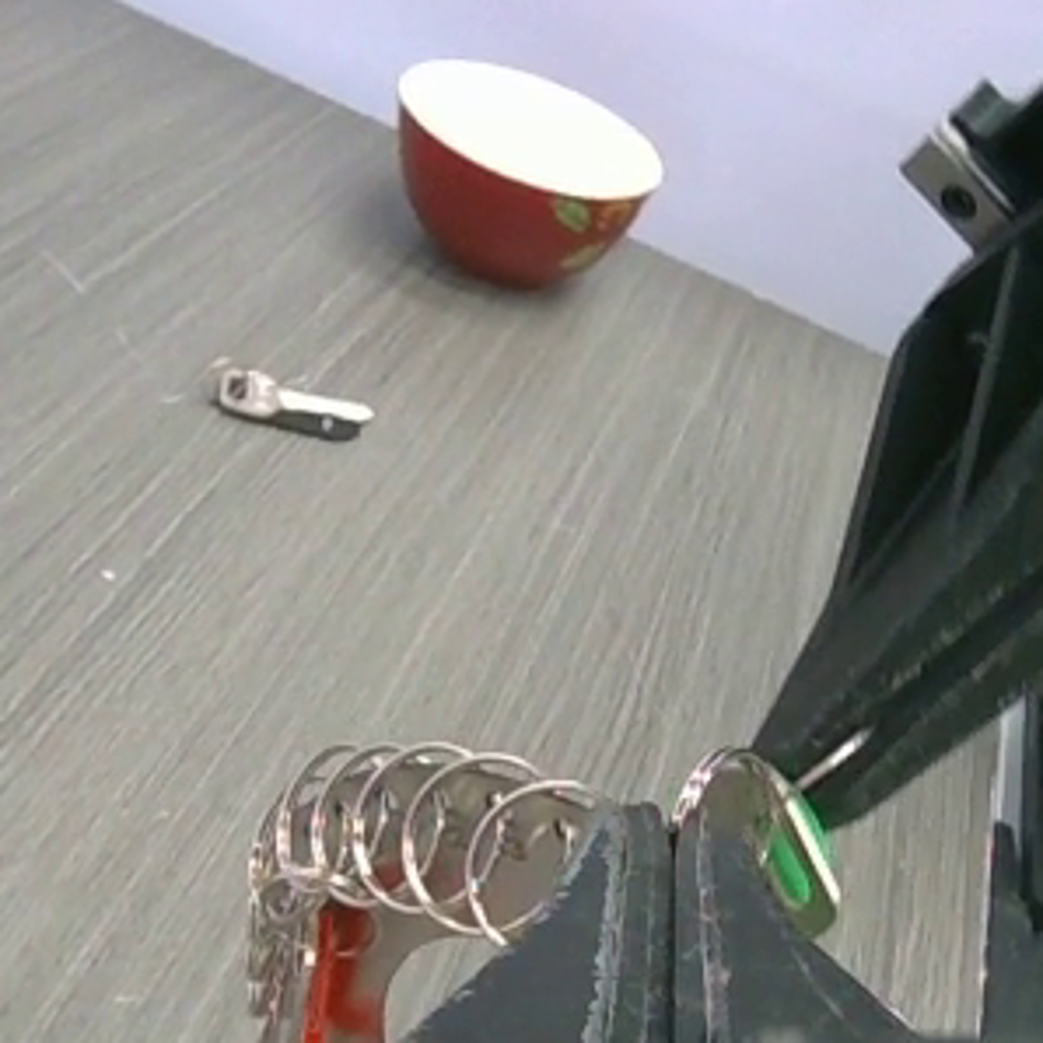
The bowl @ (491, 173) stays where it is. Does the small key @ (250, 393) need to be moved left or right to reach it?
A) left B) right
B

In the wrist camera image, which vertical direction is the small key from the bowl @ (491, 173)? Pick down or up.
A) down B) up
A

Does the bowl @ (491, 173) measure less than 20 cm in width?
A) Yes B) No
A

